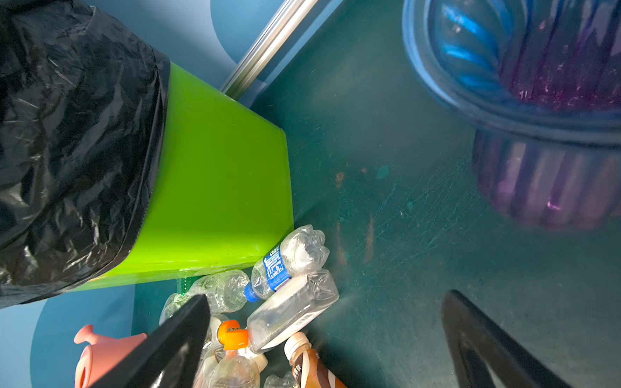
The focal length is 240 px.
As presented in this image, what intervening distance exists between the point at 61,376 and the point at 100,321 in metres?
0.120

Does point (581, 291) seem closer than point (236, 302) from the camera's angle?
Yes

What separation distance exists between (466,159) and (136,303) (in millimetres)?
967

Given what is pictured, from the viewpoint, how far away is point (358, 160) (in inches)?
13.33

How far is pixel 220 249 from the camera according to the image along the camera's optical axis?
0.299 metres

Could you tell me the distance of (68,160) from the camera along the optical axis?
0.191 meters

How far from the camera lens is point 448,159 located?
0.260m

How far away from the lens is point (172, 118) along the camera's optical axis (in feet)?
0.898

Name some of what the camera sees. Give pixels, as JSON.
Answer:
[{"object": "vase", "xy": [525, 87]}]

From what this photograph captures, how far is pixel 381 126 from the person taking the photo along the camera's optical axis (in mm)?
322

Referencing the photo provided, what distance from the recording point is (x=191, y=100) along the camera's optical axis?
30.1cm

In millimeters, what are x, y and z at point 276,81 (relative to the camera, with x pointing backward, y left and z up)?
(-510, 75, 237)

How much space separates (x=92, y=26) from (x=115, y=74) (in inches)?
1.94

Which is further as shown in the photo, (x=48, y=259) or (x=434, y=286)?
(x=434, y=286)

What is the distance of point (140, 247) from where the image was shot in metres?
0.232

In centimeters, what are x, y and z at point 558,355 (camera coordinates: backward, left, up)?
(-19.1, -19.4, -11.7)

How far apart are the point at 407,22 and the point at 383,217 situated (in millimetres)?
248

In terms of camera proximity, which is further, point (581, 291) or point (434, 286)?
point (434, 286)
